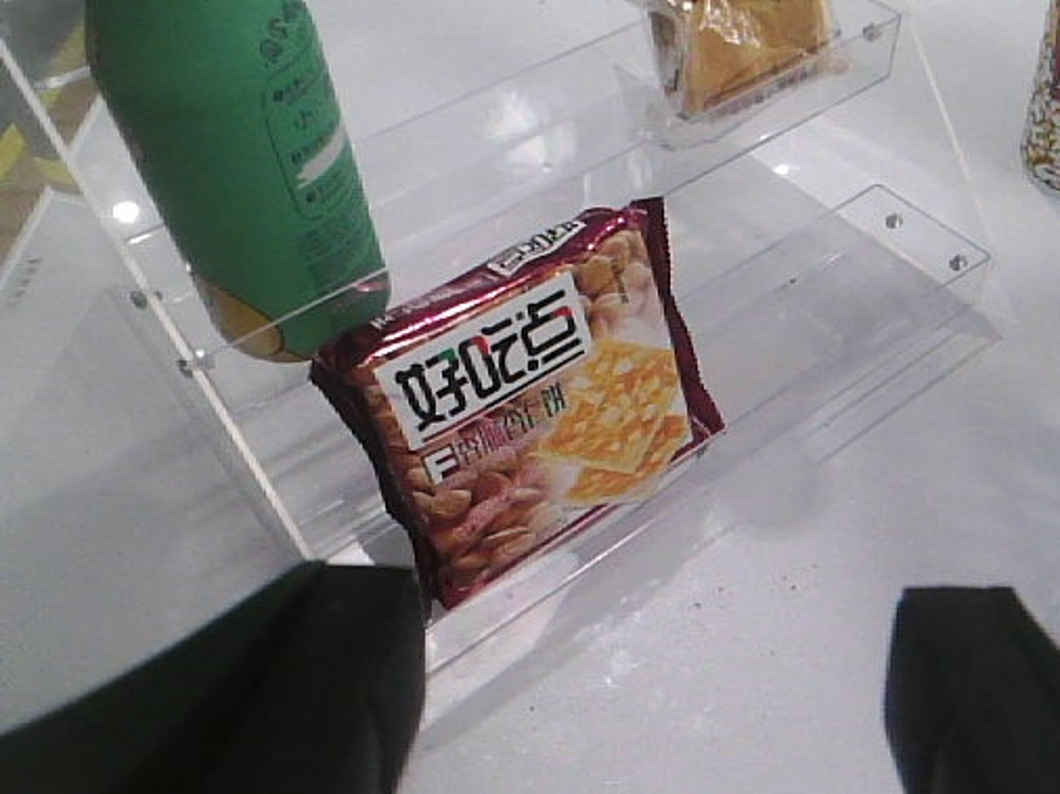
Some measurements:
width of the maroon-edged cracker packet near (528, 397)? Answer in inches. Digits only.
5.3
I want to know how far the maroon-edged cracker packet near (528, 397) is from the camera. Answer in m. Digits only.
0.383
